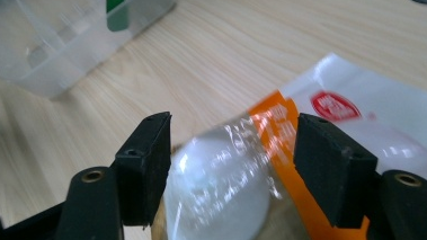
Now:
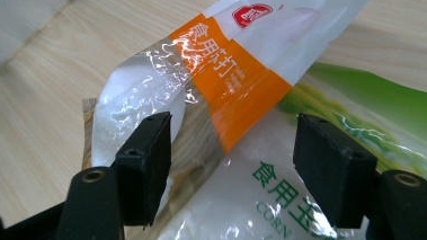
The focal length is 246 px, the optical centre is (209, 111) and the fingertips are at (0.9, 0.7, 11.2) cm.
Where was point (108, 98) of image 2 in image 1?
[186, 168]
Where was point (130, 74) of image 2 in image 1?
[208, 148]
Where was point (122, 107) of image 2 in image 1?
[200, 181]
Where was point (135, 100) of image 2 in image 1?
[213, 176]
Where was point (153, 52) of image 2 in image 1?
[233, 127]
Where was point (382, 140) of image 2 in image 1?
out of view
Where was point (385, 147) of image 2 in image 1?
out of view
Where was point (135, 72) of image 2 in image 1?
[214, 146]
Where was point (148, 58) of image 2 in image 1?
[227, 133]
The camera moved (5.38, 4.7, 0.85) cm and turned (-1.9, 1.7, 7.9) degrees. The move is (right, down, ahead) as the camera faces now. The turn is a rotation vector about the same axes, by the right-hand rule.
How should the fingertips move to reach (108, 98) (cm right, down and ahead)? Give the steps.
Match in image 1: (186, 168)
Lens distortion: small
Corrected for the turn = (186, 168) rotated by (1.9, -1.7, -7.9) degrees = (186, 163)
Disparity in x = 186 - 108 = 78 px
Pixels from centre = 186 - 209 = -23 px
Depth = (focal length × move right - pixels from centre × move ahead) / disparity = (246 × 5.38 - (-23) × 0.85) / 78 = (1323.48 - (-19.55)) / 78 = 1343.03 / 78 = 17.2 cm
Right of the camera = (x - centre x) × depth / focal length = (108 - 209) × 17.2 / 246 = -7.1 cm
Down from the camera = (y - centre y) × depth / focal length = (98 - 111) × 17.2 / 246 = -0.9 cm
From the fingertips = (right, down, depth) - fingertips = (-7.1, -0.9, 17.2) - (0.9, 0.7, 11.2) = (-8.0, -1.6, 6.0) cm
Would closing now pinch that exact spot? no
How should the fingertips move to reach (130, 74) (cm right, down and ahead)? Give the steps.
Match in image 1: (208, 148)
Lens distortion: small
Corrected for the turn = (208, 148) rotated by (1.9, -1.7, -7.9) degrees = (205, 140)
Disparity in x = 205 - 130 = 75 px
Pixels from centre = 205 - 209 = -4 px
Depth = (focal length × move right - pixels from centre × move ahead) / disparity = (246 × 5.38 - (-4) × 0.85) / 75 = (1323.48 - (-3.4)) / 75 = 1326.88 / 75 = 17.7 cm
Right of the camera = (x - centre x) × depth / focal length = (130 - 209) × 17.7 / 246 = -5.7 cm
Down from the camera = (y - centre y) × depth / focal length = (74 - 111) × 17.7 / 246 = -2.7 cm
From the fingertips = (right, down, depth) - fingertips = (-5.7, -2.7, 17.7) - (0.9, 0.7, 11.2) = (-6.6, -3.4, 6.5) cm
Would closing now pinch that exact spot? no
